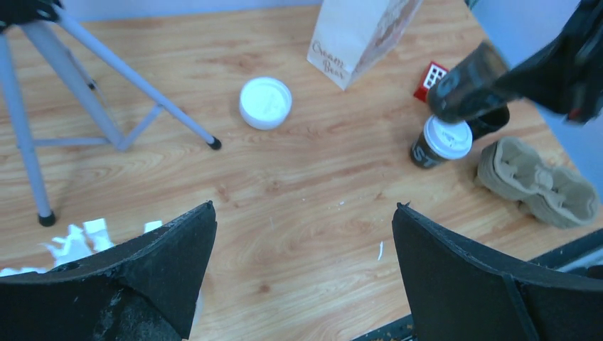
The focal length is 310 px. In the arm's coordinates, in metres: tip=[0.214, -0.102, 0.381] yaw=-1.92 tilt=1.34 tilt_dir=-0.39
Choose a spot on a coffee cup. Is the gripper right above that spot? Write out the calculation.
Coffee cup: at (442, 143)
Going straight down, the gripper lands at: (262, 285)
Error right in the picture: about 0.284 m
Error up in the picture: about 0.227 m
Picture right, in the arm's axes = (cos(yaw), sin(yaw)) = (cos(-1.92), sin(-1.92)) = (-0.342, -0.940)
Picture up, in the arm's axes = (-sin(yaw), cos(yaw)) = (0.940, -0.342)
Move = error right * picture right + error up * picture up = 0.284 * (-0.342, -0.940) + 0.227 * (0.940, -0.342) = (0.116, -0.345) m
Goal = tip + move = (0.214, -0.102) + (0.116, -0.345) = (0.330, -0.447) m
Length of the move = sqrt(0.116^2 + (-0.345)^2) = 0.364 m
Lined up (within 0.02 m)? 0.364 >= 0.02, so no
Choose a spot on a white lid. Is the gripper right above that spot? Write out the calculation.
White lid: at (264, 101)
Going straight down, the gripper lands at: (262, 285)
Error right in the picture: about -0.021 m
Error up in the picture: about 0.310 m
Picture right, in the arm's axes = (cos(yaw), sin(yaw)) = (cos(-1.92), sin(-1.92)) = (-0.342, -0.940)
Picture up, in the arm's axes = (-sin(yaw), cos(yaw)) = (0.940, -0.342)
Move = error right * picture right + error up * picture up = -0.021 * (-0.342, -0.940) + 0.310 * (0.940, -0.342) = (0.299, -0.086) m
Goal = tip + move = (0.214, -0.102) + (0.299, -0.086) = (0.513, -0.188) m
Length of the move = sqrt(0.299^2 + (-0.086)^2) = 0.311 m
Lined up (within 0.02 m)? 0.311 >= 0.02, so no
